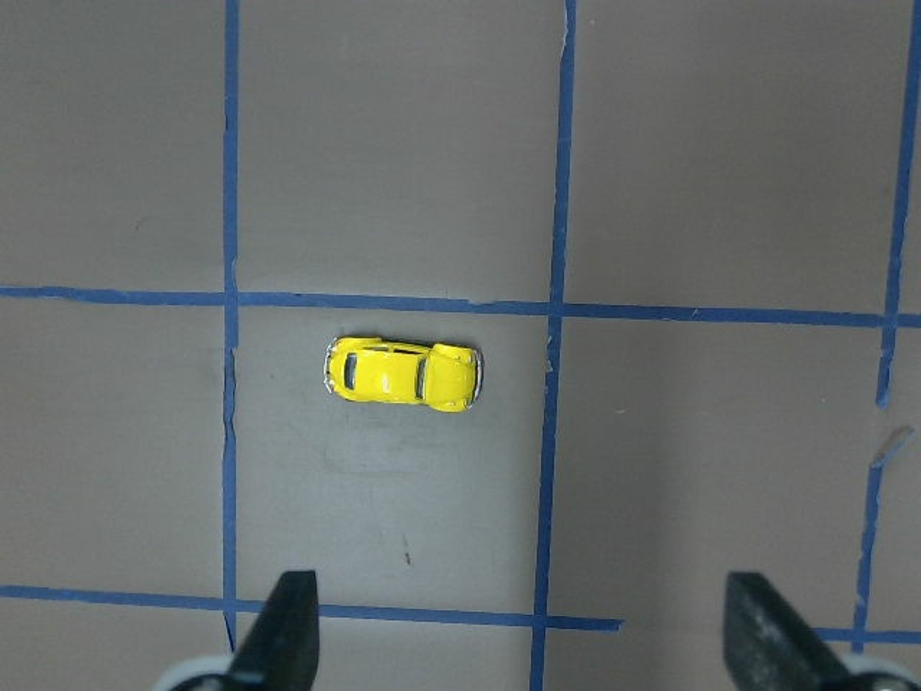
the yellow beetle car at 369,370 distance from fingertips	31 cm
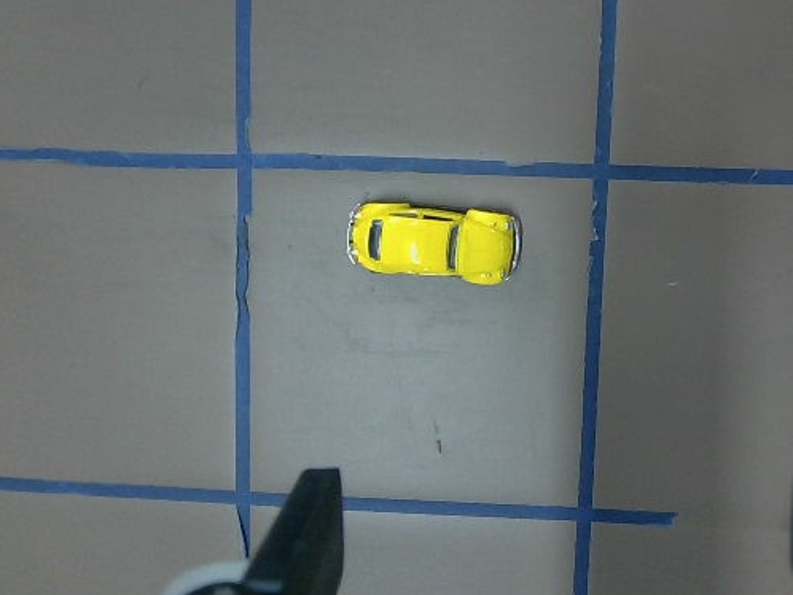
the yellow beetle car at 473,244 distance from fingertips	31 cm
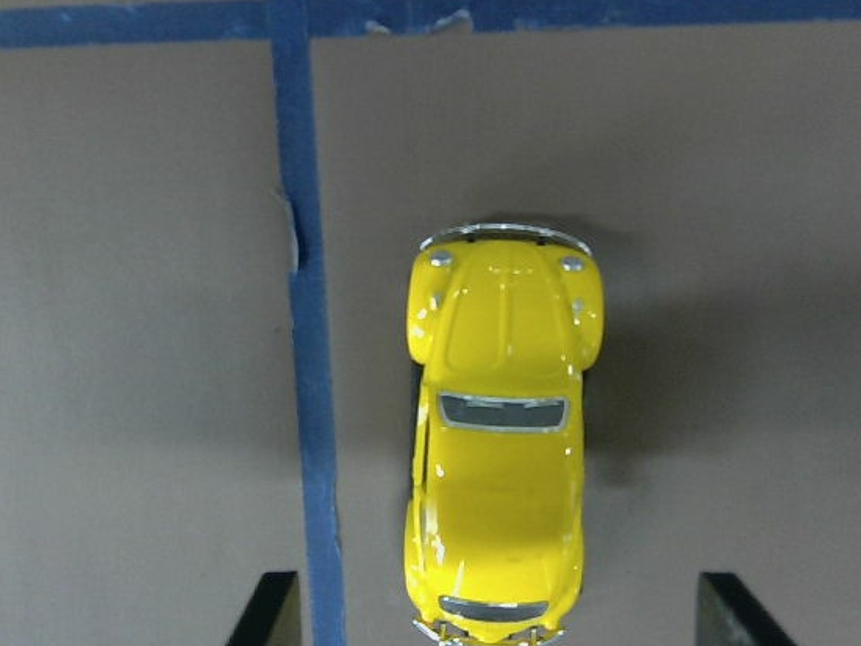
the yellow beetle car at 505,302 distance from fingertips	7 cm
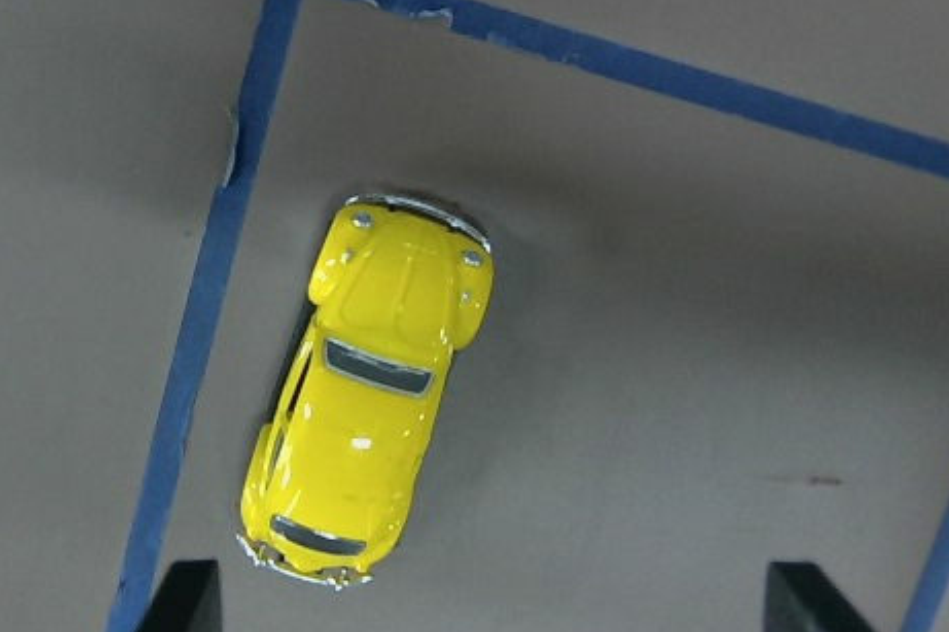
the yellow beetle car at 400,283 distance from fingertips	10 cm
